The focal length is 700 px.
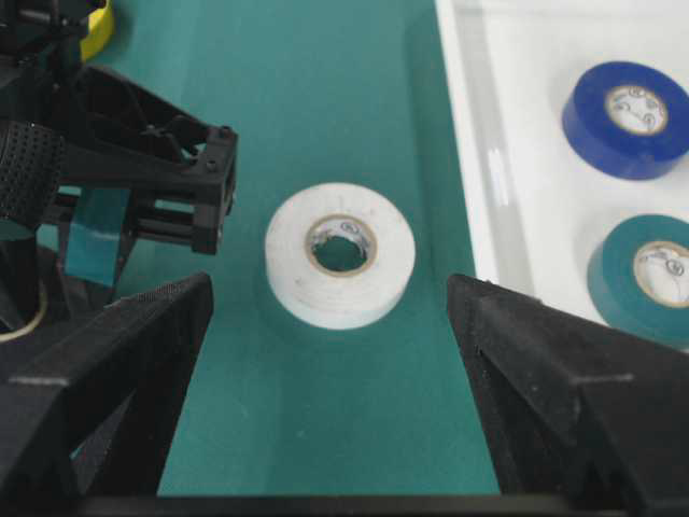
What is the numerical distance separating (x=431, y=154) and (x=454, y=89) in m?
0.043

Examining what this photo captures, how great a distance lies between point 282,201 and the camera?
1.225 ft

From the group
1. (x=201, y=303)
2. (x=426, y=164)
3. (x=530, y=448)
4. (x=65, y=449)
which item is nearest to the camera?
(x=65, y=449)

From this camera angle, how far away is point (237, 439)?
1.033 ft

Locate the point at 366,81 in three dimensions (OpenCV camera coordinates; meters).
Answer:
(0.016, -0.111, 0.415)

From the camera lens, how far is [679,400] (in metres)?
0.082

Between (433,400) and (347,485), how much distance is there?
0.057 m

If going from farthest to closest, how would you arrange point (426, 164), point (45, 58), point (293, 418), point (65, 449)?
1. point (426, 164)
2. point (293, 418)
3. point (45, 58)
4. point (65, 449)

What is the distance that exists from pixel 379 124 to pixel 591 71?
127 millimetres

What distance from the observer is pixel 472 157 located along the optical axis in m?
0.345

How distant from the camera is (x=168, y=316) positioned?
0.126m

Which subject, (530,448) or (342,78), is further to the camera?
(342,78)

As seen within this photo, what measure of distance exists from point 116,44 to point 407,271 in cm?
22.5

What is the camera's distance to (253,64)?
41.5 cm

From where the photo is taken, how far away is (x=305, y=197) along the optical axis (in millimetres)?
357

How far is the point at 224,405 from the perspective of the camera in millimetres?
322

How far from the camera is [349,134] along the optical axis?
0.396 meters

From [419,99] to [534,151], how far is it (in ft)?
0.240

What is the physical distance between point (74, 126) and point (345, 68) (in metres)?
0.230

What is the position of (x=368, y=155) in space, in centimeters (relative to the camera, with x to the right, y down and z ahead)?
(1.6, -6.3, 39.1)

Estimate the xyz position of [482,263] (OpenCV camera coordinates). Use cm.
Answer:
(6.5, -0.2, 31.9)

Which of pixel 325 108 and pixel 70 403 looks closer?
pixel 70 403

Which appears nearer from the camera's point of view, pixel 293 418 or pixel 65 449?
pixel 65 449
